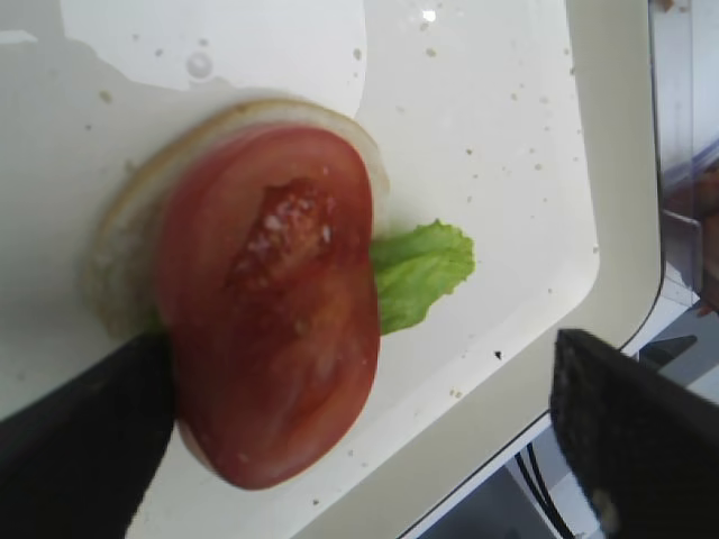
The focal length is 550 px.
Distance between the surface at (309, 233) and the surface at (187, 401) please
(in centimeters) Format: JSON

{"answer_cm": 4.2}

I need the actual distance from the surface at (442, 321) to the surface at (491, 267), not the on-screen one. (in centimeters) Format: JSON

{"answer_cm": 2.9}

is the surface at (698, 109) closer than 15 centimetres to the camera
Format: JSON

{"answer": false}

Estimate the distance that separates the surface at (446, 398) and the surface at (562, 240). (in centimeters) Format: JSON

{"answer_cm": 8.2}

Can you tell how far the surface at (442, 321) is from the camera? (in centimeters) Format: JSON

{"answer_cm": 21.5}

